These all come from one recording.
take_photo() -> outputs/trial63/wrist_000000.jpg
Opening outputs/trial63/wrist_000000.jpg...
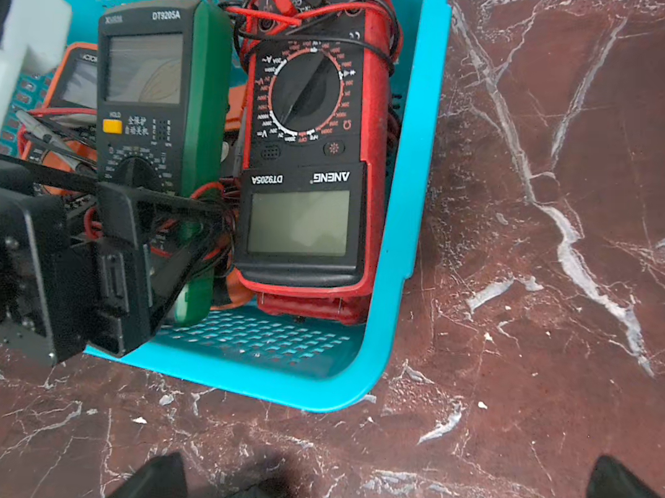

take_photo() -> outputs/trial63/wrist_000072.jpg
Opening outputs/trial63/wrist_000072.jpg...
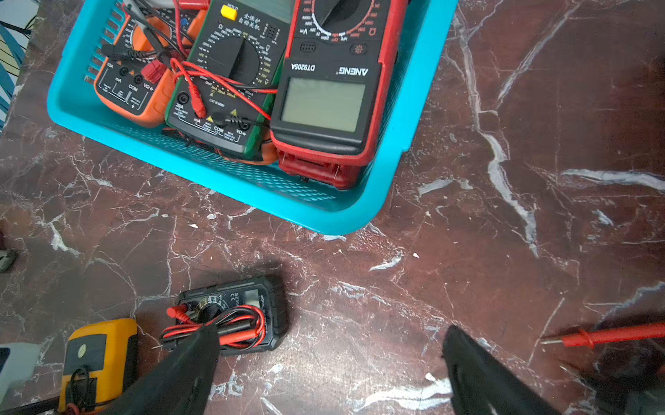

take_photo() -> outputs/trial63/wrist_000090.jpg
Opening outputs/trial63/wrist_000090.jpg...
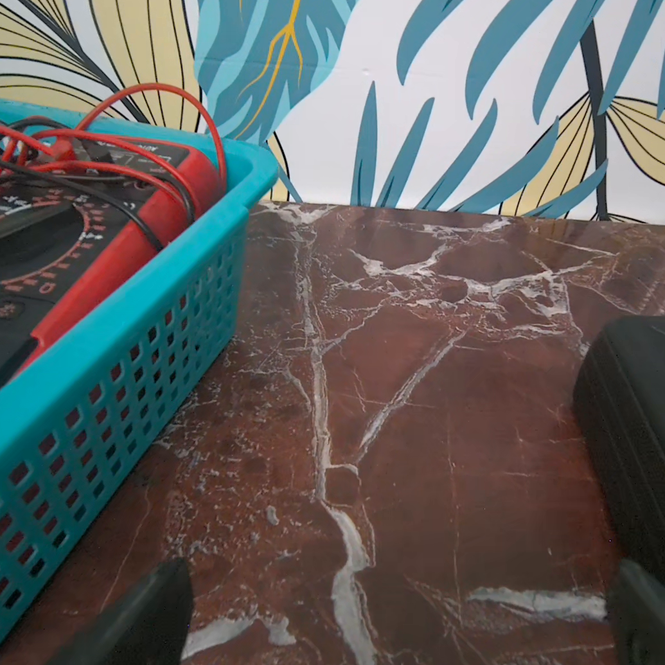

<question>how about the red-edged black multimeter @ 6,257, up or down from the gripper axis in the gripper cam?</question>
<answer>up</answer>
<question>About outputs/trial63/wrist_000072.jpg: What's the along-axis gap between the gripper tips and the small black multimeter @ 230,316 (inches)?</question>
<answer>3.7</answer>
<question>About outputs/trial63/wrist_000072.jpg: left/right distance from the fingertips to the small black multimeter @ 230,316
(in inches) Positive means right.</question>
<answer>-3.7</answer>
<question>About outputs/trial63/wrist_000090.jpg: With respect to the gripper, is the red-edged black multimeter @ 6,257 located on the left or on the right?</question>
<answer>left</answer>
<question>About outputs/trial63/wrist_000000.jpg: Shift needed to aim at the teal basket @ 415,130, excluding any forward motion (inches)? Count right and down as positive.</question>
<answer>0.7, -1.6</answer>
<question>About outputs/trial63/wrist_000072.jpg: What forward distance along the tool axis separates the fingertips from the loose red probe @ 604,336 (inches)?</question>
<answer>2.2</answer>
